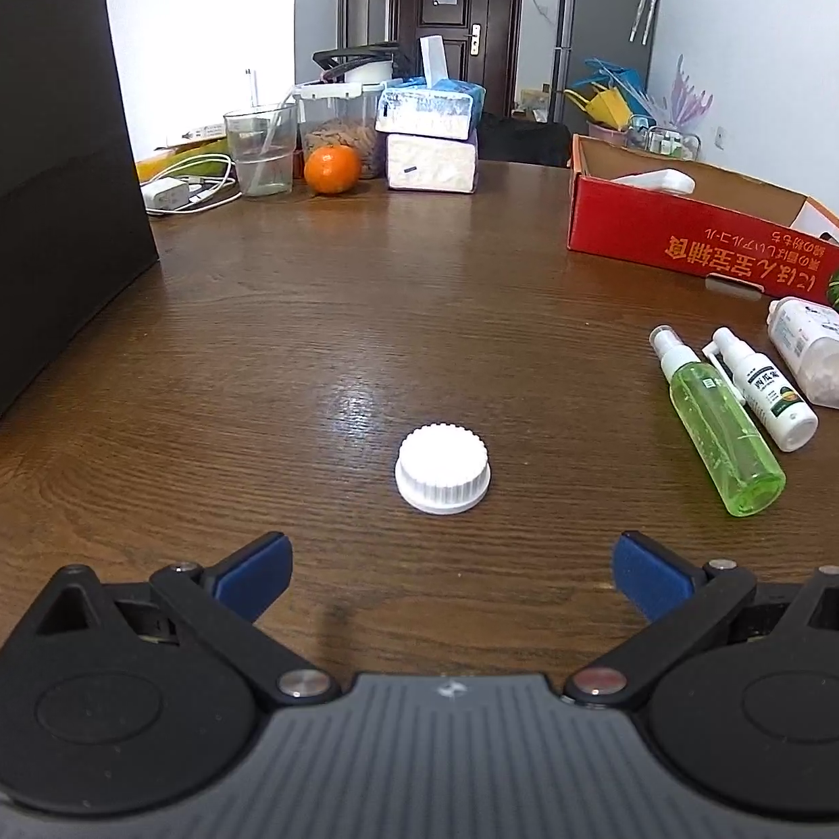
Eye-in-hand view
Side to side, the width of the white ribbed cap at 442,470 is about 40 millimetres.
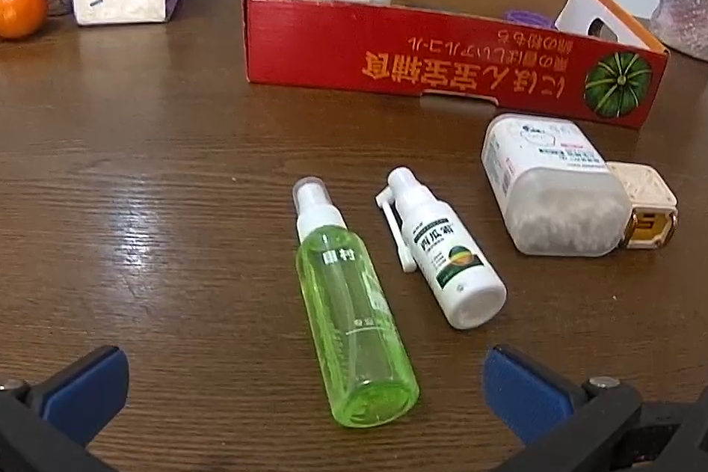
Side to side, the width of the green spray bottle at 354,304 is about 31 millimetres.
